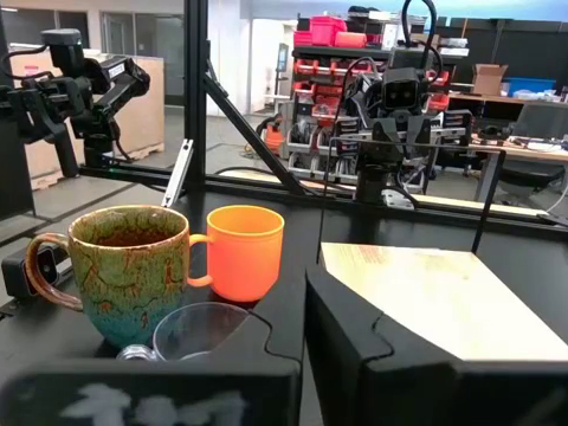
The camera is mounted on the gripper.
> What's farther from the viewpoint: the surface at <438, 130> or the surface at <34, 357>?
the surface at <438, 130>
> How much further away from here is the surface at <314, 45> than the surface at <283, 288>? Say it as you would aloud.
two hundred eighteen centimetres
> How far off is the surface at <15, 105> from whoever took this picture? Say it as you would aloud.
sixty-one centimetres
> Tell me the distance from the viewpoint to the surface at <334, 69>. Say it as you would aloud.
two hundred nineteen centimetres
> What's the depth of the surface at <262, 155> in this frame? Say it as you would aloud.
seventy-four centimetres
> Tell me how far it is between the surface at <34, 357> and the surface at <15, 105>. Say it as you would aloud.
forty-eight centimetres
> How distant is the surface at <262, 155> from the surface at <314, 45>? Say it as you would aloud.
one hundred seventy-eight centimetres
